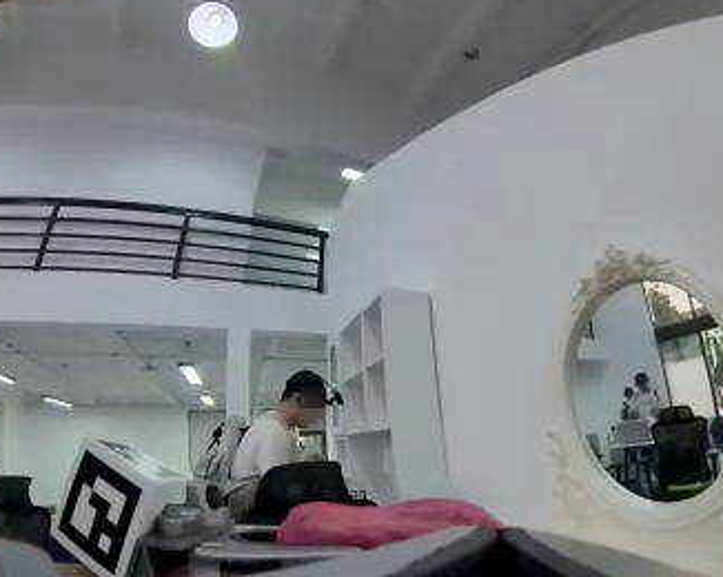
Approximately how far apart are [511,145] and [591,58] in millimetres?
477

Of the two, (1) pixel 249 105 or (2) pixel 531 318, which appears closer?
(2) pixel 531 318

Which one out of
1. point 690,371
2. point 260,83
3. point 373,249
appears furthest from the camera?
point 260,83

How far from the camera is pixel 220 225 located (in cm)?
406.2

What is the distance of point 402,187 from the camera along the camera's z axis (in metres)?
2.356

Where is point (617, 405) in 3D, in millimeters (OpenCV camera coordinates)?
(670, 304, 672)

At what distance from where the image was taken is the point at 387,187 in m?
2.638

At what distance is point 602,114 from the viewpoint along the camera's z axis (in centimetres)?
88.3

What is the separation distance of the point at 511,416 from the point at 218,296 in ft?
10.699

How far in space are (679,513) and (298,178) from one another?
216.04 inches

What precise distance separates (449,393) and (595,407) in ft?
2.527

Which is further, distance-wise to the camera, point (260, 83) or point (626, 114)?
point (260, 83)

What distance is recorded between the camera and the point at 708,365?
18.01 inches

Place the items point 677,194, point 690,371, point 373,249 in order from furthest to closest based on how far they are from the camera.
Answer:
point 373,249
point 677,194
point 690,371

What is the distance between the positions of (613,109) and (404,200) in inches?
58.92

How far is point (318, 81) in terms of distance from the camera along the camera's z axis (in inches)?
191.43

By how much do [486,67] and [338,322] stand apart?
4099 millimetres

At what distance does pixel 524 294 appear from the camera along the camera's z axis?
107.7cm

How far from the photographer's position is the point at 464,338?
1378 mm

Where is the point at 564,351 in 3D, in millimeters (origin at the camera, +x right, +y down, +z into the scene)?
(576, 172, 829)

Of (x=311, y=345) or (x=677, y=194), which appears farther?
(x=311, y=345)

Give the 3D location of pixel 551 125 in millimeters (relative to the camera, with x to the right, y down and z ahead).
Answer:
(657, -662, 1106)

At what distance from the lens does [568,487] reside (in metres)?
0.711
